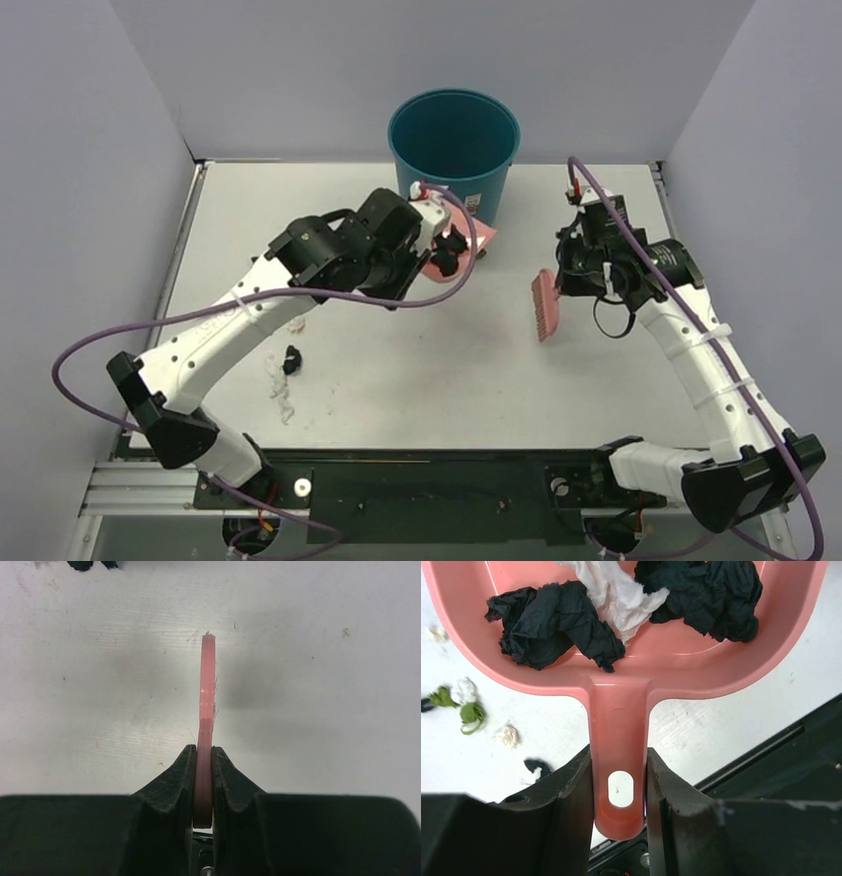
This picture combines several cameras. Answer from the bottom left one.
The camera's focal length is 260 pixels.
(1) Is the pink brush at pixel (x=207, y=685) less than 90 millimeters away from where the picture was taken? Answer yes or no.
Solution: no
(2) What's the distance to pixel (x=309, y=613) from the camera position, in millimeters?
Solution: It's 333 millimeters away.
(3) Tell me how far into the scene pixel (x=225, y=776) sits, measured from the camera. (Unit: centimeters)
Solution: I'd estimate 9.4 centimeters.
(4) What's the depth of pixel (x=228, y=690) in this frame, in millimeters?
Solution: 361 millimeters, roughly.
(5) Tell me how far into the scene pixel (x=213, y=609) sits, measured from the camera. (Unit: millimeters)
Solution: 342 millimeters.
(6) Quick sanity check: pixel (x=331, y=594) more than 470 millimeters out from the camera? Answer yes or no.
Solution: no
